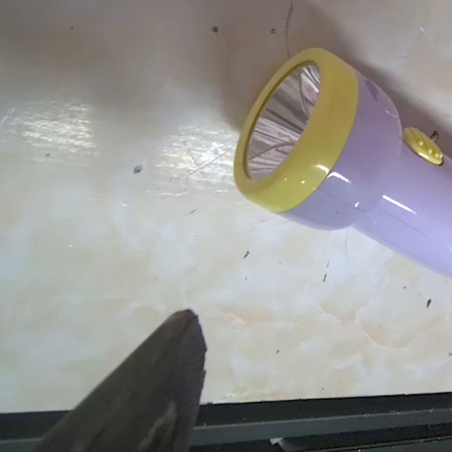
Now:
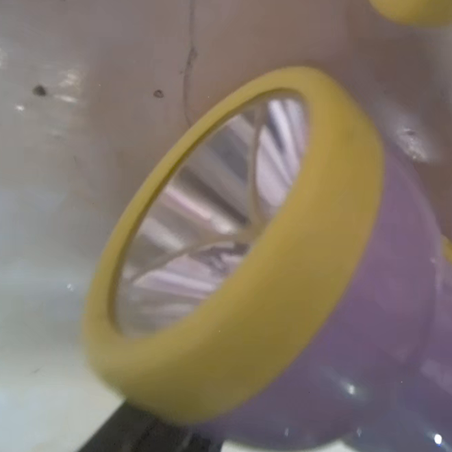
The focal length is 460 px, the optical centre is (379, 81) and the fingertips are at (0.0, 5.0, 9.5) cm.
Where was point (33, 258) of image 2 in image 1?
[199, 133]
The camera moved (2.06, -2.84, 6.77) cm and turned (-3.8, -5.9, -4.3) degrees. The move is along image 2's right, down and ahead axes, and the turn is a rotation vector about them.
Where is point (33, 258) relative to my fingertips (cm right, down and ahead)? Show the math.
Match in image 1: (199, 133)
Lens distortion: small
With the camera's turn undone = (199, 133) rotated by (3.8, 5.9, 4.3) degrees = (250, 90)
Shift in x = 250 - 33 = 217 px
Pixels from centre = 250 - 379 = -129 px
Depth = (focal length × move right - pixels from centre × move ahead) / shift = (460 × 2.06 - (-129) × 6.77) / 217 = (947.6 - (-873.33)) / 217 = 1820.93 / 217 = 8.4 cm
Right of the camera ≈ -6.3 cm
Down from the camera ≈ 3.0 cm
Offset = (right, down, depth) - fingertips = (-6.3, 3.0, 8.4) - (0.0, 5.0, 9.5) = (-6.3, -2.0, -1.1) cm
Between the fingers? no
